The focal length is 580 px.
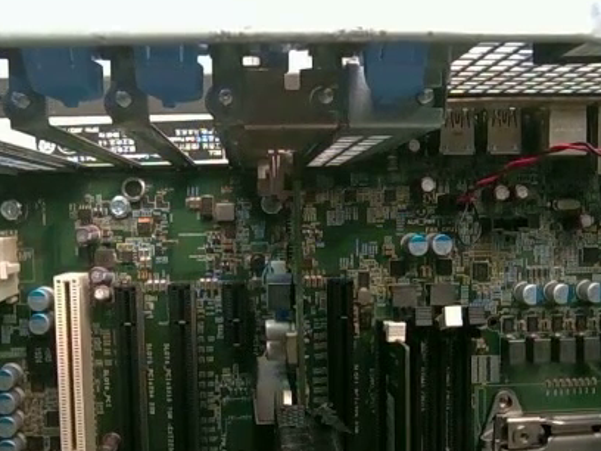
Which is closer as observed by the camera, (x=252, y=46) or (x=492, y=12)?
(x=492, y=12)

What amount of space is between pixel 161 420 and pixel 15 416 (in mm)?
55

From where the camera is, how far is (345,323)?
22.6 cm

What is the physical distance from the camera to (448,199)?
23.2cm

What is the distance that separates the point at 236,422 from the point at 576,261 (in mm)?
152

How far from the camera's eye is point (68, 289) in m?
0.211

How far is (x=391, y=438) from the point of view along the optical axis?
0.225 metres

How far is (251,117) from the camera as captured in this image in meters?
0.117

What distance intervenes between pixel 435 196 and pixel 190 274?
0.101 m

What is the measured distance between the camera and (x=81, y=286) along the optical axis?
212mm

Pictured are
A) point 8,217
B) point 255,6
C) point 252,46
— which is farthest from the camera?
point 8,217

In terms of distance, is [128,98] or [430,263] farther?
[430,263]

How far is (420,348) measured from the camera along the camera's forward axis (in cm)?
22.7

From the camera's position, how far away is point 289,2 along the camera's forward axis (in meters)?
0.077

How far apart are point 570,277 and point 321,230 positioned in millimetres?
103

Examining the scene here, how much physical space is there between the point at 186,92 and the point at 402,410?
150 millimetres

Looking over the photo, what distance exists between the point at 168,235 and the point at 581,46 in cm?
16.5

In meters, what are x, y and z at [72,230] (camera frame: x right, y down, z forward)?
(-0.088, 0.002, 0.221)

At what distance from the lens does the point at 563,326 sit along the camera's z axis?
0.237 m

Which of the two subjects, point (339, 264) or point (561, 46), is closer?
point (561, 46)

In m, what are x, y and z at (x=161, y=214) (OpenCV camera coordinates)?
(-0.054, -0.004, 0.224)

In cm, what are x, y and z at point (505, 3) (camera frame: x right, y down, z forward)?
(2.8, -3.0, 7.9)

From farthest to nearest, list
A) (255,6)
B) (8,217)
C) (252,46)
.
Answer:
(8,217)
(252,46)
(255,6)
